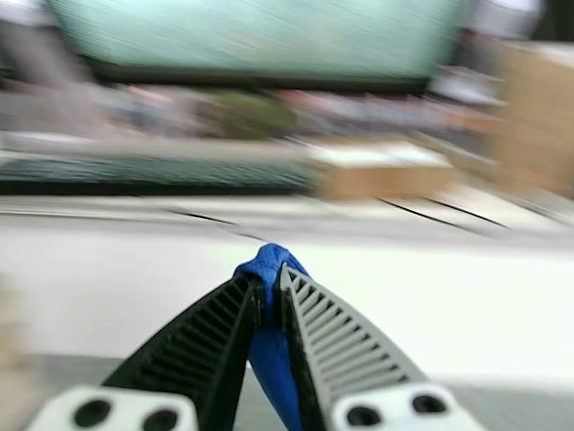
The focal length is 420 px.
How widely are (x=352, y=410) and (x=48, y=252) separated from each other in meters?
0.593

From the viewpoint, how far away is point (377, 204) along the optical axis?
1.857 ft

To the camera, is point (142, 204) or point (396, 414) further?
point (142, 204)

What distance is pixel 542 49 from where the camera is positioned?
550 millimetres

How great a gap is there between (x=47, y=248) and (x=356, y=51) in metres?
0.548

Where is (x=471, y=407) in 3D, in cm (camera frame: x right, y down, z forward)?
(25.2, 26.1, 57.8)

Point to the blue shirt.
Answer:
[268, 264]

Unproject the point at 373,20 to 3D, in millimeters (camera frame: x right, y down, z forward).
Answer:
(134, -304, 651)

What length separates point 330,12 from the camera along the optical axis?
64.7cm

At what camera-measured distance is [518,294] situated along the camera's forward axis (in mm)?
600

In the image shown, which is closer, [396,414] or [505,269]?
[396,414]

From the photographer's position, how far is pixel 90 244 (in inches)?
22.13

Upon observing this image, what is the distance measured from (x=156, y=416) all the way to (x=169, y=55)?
69.3 centimetres

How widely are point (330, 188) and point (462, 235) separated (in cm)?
18.9

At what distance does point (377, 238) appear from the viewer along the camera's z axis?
1.864 feet

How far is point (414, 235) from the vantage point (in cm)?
56.7

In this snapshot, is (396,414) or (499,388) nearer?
(396,414)

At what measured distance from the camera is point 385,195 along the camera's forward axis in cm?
56.3
